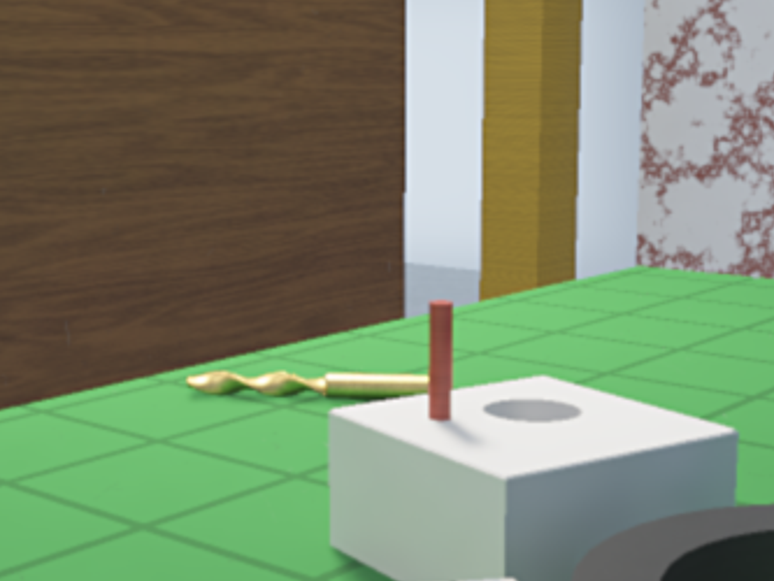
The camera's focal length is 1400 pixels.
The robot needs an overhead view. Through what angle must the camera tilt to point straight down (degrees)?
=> 81°
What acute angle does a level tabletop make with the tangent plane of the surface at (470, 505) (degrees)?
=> 90°
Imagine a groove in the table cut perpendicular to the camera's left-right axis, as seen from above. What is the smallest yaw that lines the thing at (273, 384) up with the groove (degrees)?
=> 86°
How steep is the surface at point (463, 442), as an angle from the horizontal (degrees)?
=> 0°
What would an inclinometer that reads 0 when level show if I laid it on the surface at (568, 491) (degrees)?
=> 90°
